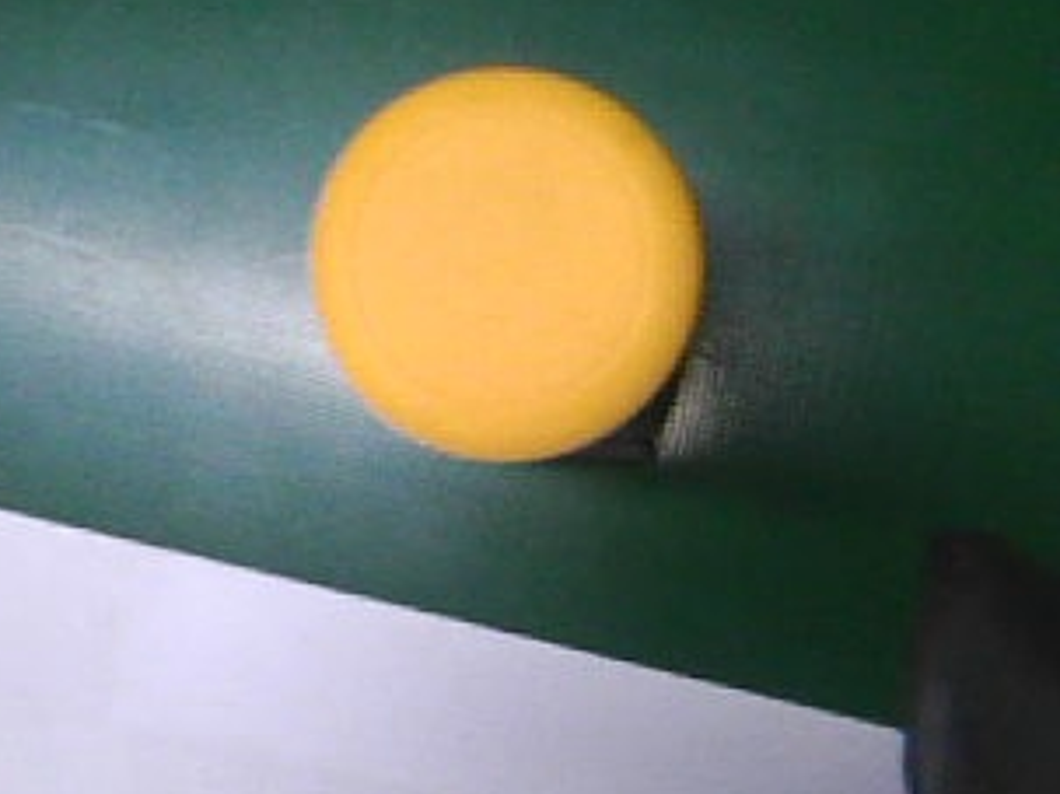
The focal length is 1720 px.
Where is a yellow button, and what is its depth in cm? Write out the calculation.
Location: (512, 257)
Endpoints: (447, 76), (571, 448)
Span in the image = sqrt((571 - 447)^2 + (448 - 76)^2) = 392 px
Physical span ≈ 3.5 cm
Distance = focal length * physical span / span in the image = 1720 * 3.5 / 392 = 15.4 cm
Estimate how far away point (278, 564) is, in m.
0.238
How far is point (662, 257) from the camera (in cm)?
15.0
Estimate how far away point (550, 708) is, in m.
0.293
